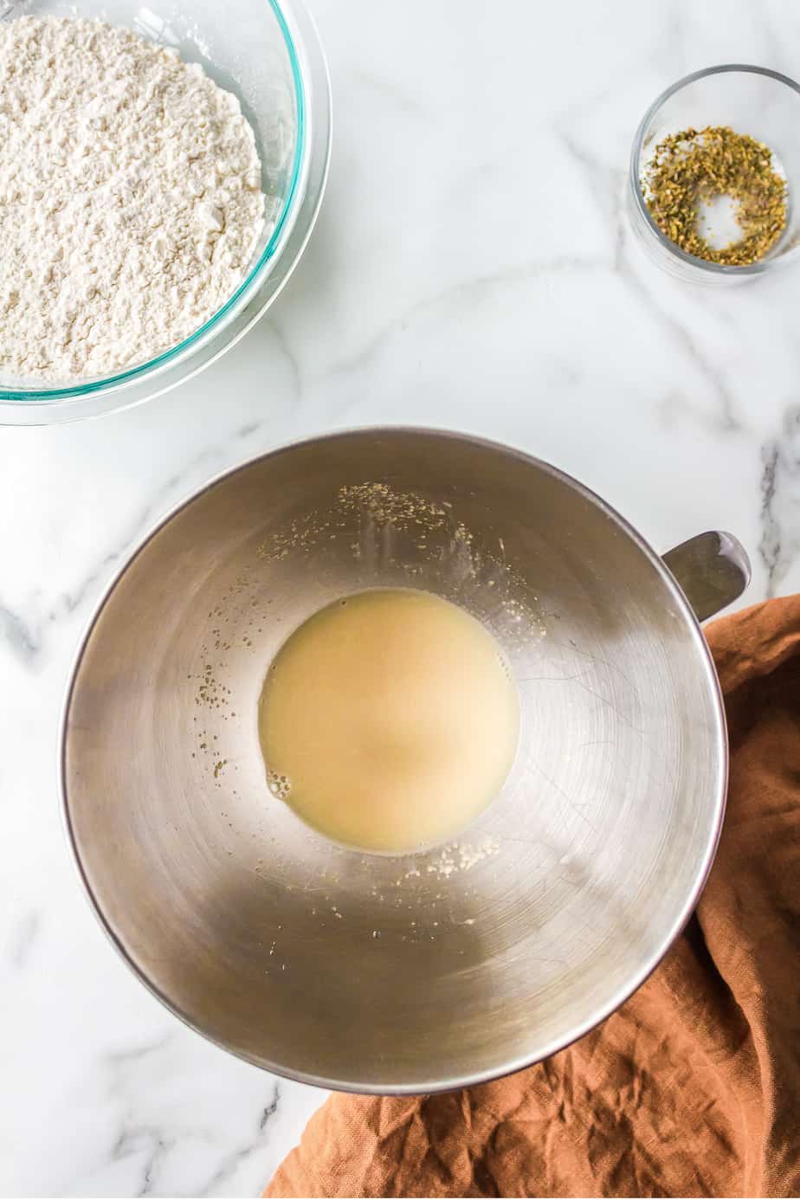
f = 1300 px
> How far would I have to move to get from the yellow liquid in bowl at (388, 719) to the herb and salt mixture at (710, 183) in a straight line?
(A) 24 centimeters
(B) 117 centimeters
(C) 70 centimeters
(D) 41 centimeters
(A)
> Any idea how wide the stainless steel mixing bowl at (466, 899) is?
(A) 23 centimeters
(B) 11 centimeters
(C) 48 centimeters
(A)
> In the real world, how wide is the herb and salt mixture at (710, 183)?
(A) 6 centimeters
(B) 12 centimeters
(A)
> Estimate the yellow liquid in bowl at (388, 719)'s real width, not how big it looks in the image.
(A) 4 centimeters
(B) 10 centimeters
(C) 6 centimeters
(B)
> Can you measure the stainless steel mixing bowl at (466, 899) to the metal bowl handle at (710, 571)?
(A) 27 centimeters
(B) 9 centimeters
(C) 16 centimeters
(C)
